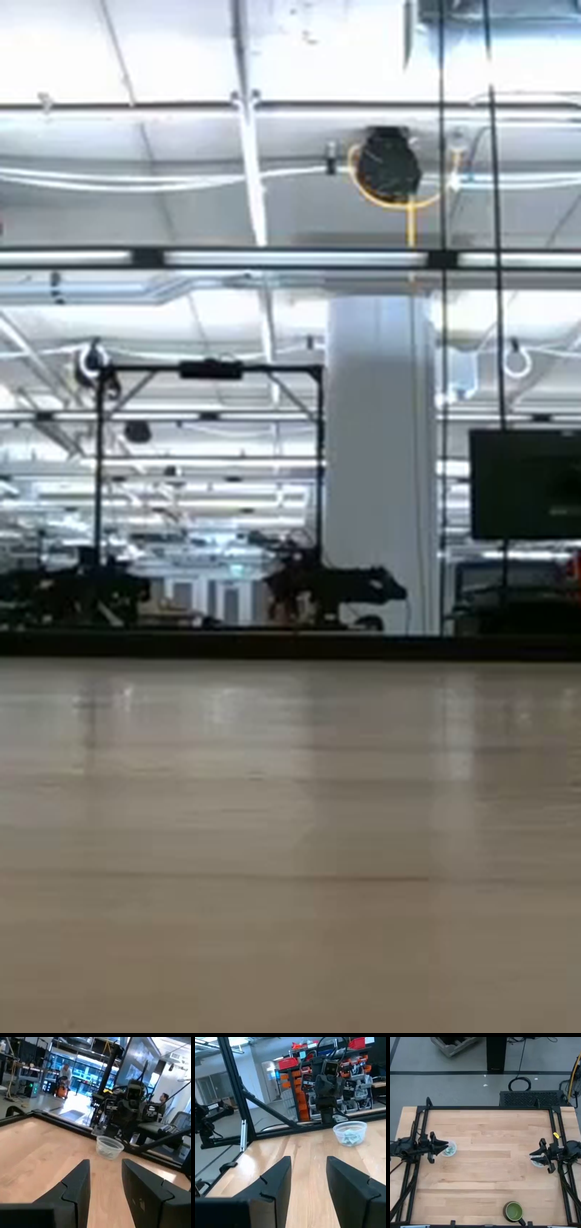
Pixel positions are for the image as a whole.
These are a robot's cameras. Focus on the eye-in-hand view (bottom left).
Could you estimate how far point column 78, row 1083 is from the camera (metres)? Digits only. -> 5.30
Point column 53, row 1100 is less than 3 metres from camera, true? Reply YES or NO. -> NO.
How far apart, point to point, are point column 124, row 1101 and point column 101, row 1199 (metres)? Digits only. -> 0.33
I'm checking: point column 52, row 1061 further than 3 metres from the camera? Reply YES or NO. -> YES.
